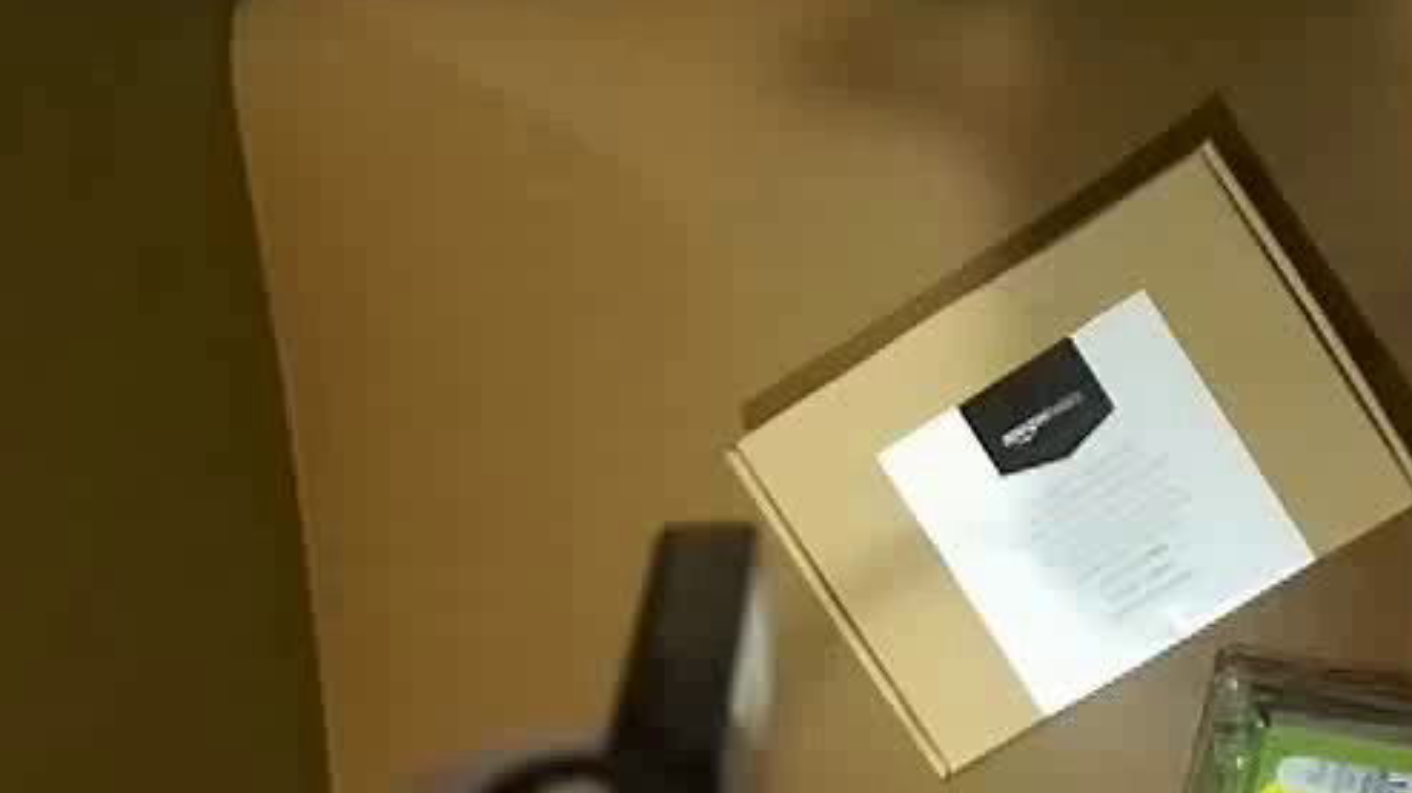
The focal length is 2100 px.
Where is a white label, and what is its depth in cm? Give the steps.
Position in the image: (1112, 545)
Opposite edges: (962, 588), (1230, 423)
Span in pixels = sqrt((1230 - 962)**2 + (588 - 423)**2) = 315 px
True span ~ 13.0 cm
Depth = focal length * true span / span in pixels = 2100 * 13.0 / 315 = 86.7 cm
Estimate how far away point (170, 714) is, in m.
0.914
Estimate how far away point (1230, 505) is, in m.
0.828
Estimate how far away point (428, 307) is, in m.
0.953
